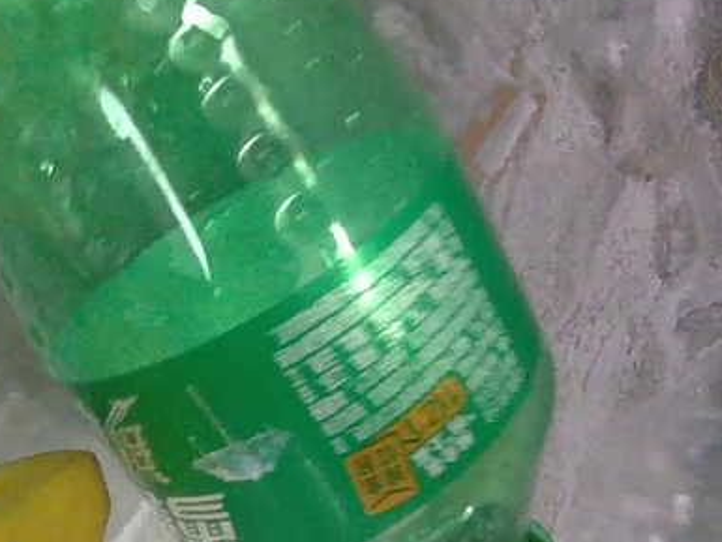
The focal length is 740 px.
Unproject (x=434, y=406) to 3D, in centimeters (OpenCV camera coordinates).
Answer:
(0.9, 1.6, 8.9)

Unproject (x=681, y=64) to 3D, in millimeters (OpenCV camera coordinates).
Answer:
(77, -49, 167)

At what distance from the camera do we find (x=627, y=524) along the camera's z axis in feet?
0.613

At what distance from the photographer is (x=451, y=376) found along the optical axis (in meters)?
0.090

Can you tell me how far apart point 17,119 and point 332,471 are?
60mm

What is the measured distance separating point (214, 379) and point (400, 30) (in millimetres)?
84

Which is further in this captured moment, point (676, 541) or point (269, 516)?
point (676, 541)

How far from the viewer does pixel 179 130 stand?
0.297 feet

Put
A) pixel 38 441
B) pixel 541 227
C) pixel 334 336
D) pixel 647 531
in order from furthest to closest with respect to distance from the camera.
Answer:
pixel 647 531, pixel 541 227, pixel 38 441, pixel 334 336

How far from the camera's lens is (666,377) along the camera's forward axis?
0.600ft

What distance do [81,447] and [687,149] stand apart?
0.479ft

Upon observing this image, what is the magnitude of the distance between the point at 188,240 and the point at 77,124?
0.92 inches

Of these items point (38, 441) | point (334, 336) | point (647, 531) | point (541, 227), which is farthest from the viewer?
point (647, 531)

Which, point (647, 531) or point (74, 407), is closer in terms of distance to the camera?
point (74, 407)

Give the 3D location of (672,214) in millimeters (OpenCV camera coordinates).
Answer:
(76, -14, 174)

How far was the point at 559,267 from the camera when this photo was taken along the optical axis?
16.4 centimetres

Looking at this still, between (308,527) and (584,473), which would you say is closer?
(308,527)

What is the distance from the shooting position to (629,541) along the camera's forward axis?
0.188 meters

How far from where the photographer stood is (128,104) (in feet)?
0.304

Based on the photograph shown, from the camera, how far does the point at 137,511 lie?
140 mm

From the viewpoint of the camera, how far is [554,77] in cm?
15.5

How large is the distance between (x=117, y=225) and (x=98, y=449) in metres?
0.061

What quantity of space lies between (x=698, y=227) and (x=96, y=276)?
0.146m
